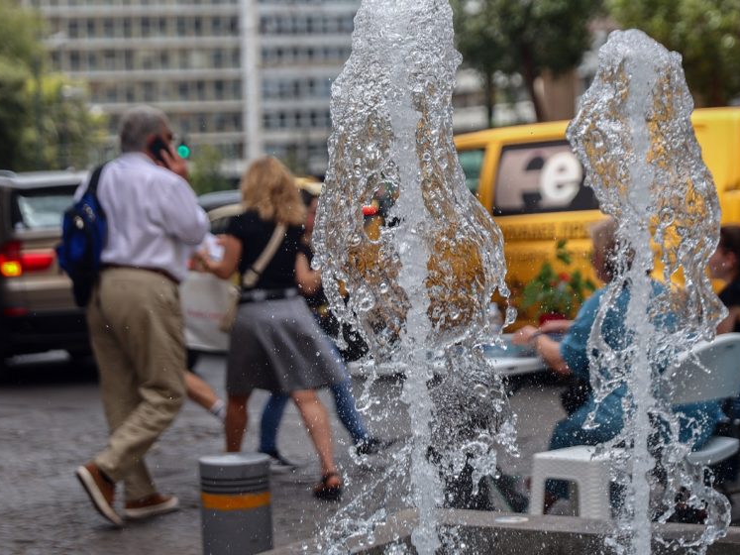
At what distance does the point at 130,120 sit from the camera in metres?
6.79

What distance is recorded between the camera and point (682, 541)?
14.1 feet

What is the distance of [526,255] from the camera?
10.8m

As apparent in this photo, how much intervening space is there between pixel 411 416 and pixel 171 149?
8.22 ft

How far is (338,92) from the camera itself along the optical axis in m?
4.99

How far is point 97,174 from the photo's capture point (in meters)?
6.74

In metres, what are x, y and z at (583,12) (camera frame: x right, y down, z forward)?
(5.20, -6.44, 35.26)

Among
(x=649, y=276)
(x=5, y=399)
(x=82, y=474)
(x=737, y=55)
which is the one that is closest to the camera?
(x=649, y=276)

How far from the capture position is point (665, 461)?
5.37 metres

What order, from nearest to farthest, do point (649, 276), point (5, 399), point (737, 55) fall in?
point (649, 276) → point (5, 399) → point (737, 55)

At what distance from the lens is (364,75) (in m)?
4.96

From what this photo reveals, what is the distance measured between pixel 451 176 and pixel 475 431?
3.18 ft

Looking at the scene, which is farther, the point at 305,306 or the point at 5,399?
the point at 5,399

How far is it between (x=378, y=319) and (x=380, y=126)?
718mm

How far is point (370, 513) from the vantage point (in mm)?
6590

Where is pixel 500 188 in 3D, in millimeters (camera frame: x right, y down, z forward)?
(1032, -700, 11456)

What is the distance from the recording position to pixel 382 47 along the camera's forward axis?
4.84 meters

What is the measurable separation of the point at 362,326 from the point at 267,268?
174 cm

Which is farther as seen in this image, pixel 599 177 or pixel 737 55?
pixel 737 55

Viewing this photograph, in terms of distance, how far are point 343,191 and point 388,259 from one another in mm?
304

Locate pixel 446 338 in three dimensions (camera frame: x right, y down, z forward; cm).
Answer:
(29, 23, 552)

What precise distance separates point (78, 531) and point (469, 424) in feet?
6.83

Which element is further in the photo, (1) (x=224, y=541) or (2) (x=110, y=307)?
(2) (x=110, y=307)
